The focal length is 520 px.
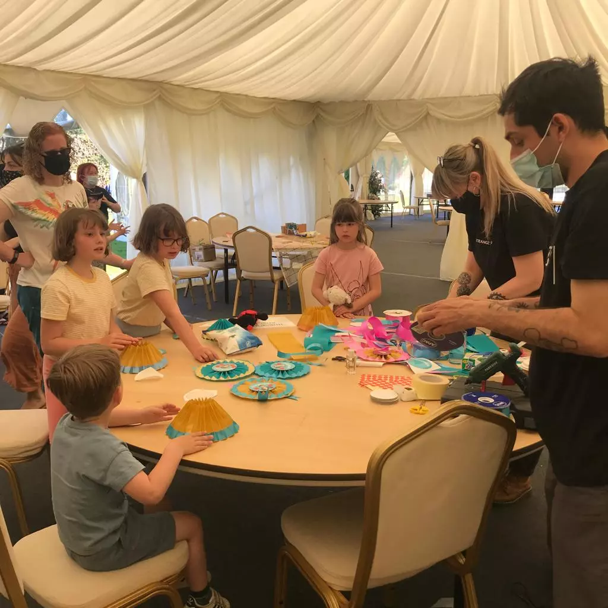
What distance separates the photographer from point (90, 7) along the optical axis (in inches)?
151

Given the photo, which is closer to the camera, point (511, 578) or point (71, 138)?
point (511, 578)

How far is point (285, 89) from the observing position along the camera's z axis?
7.35 metres

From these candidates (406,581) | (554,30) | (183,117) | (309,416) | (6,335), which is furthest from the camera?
(183,117)

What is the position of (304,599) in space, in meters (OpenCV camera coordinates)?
(0.00, 1.10, 1.95)

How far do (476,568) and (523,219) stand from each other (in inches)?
56.9

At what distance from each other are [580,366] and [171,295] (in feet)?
5.53

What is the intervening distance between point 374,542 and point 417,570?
23cm

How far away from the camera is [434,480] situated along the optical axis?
1.27 metres

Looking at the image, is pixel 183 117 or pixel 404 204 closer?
pixel 183 117

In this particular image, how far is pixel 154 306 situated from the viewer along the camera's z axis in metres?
2.48

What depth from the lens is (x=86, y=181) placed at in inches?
201

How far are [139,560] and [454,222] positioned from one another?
6.84m

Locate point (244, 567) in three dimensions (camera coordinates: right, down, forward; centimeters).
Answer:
(-24, 108, 212)

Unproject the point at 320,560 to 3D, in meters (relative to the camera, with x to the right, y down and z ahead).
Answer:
(0.05, 0.70, 1.43)

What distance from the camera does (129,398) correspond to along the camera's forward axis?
5.92 ft

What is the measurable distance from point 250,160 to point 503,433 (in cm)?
740

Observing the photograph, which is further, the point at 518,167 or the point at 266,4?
the point at 266,4

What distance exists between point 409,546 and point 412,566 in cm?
8

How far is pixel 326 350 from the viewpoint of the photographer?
2.30 metres

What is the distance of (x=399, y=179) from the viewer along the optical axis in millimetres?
20453

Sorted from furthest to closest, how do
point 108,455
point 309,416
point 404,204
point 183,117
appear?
point 404,204, point 183,117, point 309,416, point 108,455

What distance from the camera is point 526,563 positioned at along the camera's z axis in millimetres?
2129
